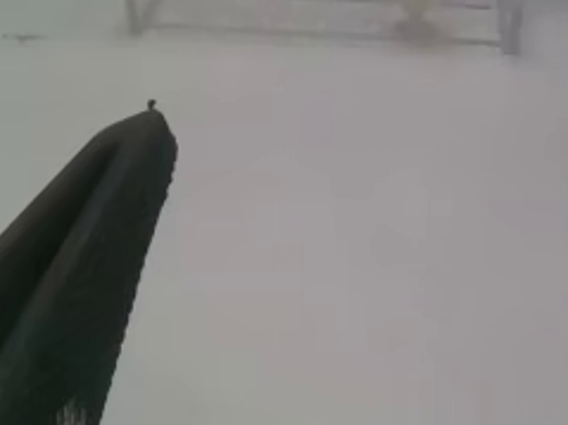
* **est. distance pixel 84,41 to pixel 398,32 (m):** 0.19
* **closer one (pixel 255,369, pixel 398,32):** pixel 255,369
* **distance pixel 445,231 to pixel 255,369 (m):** 0.11
